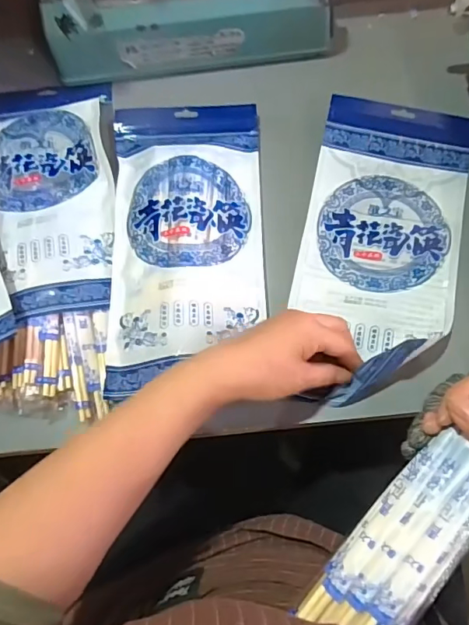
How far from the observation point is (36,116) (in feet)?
1.783

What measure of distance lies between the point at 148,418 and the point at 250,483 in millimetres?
274

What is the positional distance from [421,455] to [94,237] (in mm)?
349

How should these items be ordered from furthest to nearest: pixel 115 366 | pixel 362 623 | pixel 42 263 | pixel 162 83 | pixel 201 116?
1. pixel 162 83
2. pixel 201 116
3. pixel 42 263
4. pixel 115 366
5. pixel 362 623

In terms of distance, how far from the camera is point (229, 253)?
460mm

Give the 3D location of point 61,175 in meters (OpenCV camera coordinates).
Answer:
(-0.172, -0.136, 0.512)

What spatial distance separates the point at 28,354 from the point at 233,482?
266mm

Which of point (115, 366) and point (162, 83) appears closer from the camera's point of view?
point (115, 366)

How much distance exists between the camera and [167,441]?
335 mm

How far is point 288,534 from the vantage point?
1.469 feet

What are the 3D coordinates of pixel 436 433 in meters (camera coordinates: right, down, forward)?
(0.129, 0.078, 0.300)

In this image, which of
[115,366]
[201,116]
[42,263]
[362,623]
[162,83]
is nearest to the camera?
[362,623]

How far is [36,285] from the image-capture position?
1.496 feet

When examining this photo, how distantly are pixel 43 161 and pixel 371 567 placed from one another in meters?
0.476

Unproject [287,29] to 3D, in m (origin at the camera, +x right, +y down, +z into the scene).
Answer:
(0.058, -0.304, 0.539)

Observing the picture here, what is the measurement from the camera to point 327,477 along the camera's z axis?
569 millimetres

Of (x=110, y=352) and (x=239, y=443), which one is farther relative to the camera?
(x=239, y=443)

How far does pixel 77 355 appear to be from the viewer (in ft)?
1.436

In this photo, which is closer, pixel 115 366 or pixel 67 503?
pixel 67 503

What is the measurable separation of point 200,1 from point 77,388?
1.333 ft

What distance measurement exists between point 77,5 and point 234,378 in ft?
1.412

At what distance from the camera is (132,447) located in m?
0.323

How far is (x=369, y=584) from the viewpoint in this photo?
0.283 meters
